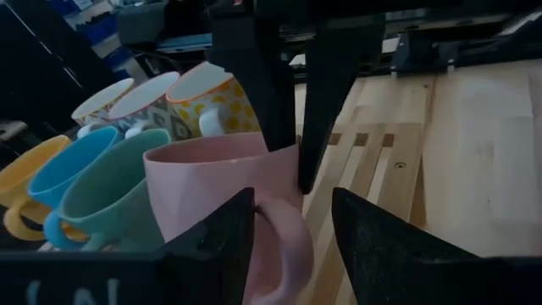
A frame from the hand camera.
Please identify which of the spot at pixel (x=517, y=199) and the spot at pixel (x=34, y=111) is nearest the camera. Answer: The spot at pixel (x=517, y=199)
Quick one: the spot at pixel (x=280, y=109) nearer the lens than the spot at pixel (x=208, y=141)? Return a boolean. Answer: True
Tell me the distance between the camera and the spot at pixel (x=425, y=242). Answer: 0.06 meters
Camera distance of the spot at pixel (x=362, y=139)? Answer: 0.26 meters
Say the depth of the spot at pixel (x=263, y=92). Answer: 0.13 meters
What distance separates the spot at pixel (x=425, y=242) from the spot at pixel (x=362, y=139)? Answer: 0.21 meters
Estimate, in the real 3D scene, the distance from the spot at pixel (x=208, y=141) to the spot at pixel (x=280, y=109). Answer: 0.07 meters
How far off is the spot at pixel (x=263, y=92) from the spot at pixel (x=517, y=199)? Answer: 0.37 meters
